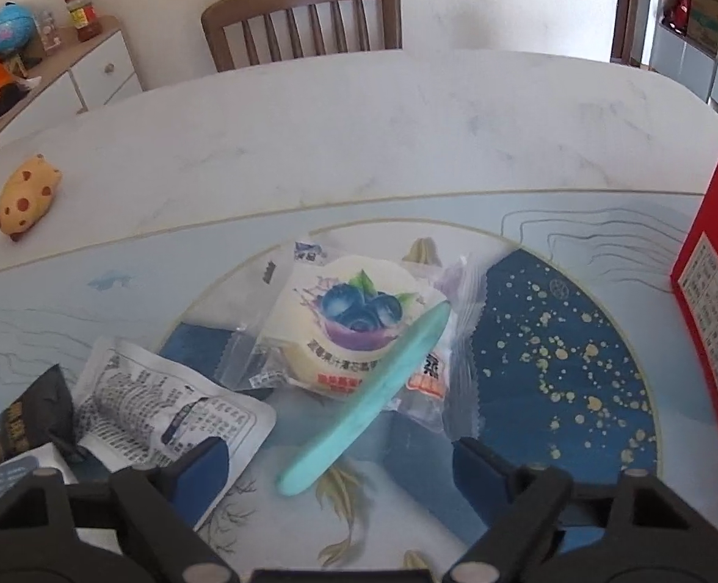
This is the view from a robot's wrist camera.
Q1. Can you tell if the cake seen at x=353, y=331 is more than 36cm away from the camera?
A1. No

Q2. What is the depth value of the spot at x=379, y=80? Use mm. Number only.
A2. 416

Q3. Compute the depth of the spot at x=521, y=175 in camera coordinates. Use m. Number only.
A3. 0.293

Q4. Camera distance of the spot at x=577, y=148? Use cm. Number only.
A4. 31.6

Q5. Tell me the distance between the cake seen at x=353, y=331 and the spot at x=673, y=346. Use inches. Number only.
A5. 6.6

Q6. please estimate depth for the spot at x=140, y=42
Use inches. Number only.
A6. 38.1

